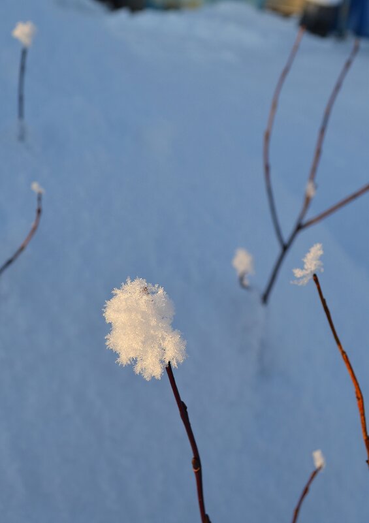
> For my depth test, please say which of the reddish brown twig seen at column 312, row 181 and the frost crystal clump seen at column 143, row 328 is the farther object.
the reddish brown twig
> I need the width of the frost crystal clump seen at column 143, row 328. [cm] Round it.
approx. 3 cm
> So how long's the frost crystal clump seen at column 143, row 328? [cm] Round it.
approx. 4 cm
